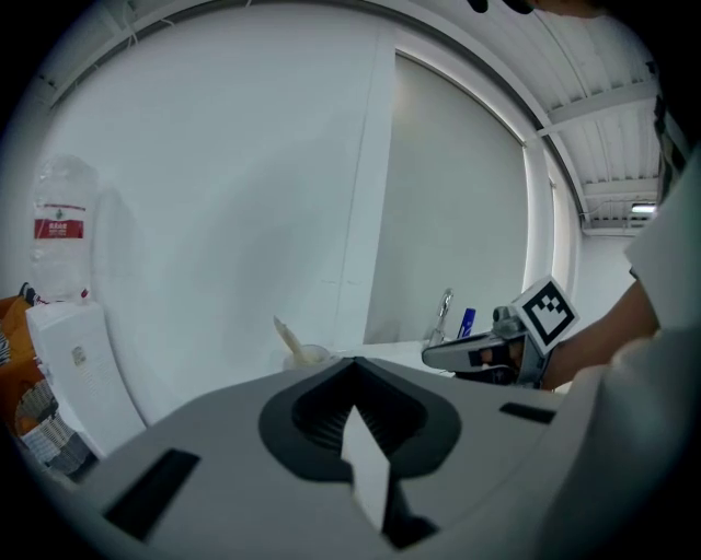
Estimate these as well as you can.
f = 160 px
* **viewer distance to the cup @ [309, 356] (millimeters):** 348
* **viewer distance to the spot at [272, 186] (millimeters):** 389
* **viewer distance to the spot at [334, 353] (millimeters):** 456
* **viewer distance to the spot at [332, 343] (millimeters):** 479
